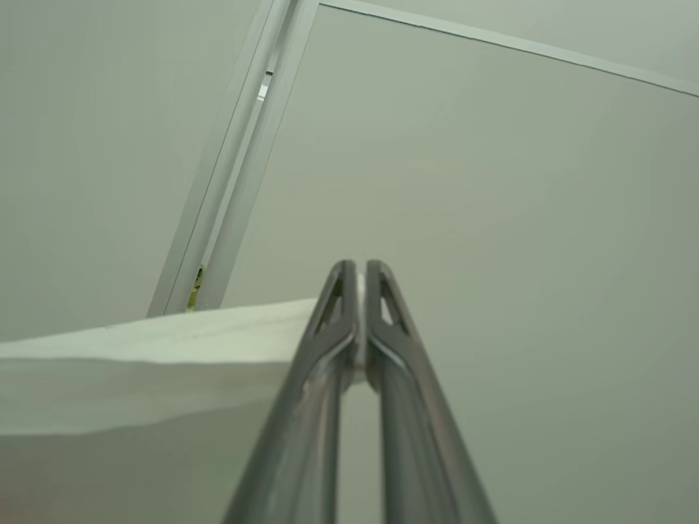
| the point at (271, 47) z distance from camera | 55 centimetres |
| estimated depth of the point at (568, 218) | 50 centimetres |
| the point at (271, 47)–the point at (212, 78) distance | 9 centimetres |
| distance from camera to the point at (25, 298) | 51 centimetres |
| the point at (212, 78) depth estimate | 57 centimetres |
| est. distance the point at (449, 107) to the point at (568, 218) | 21 centimetres |
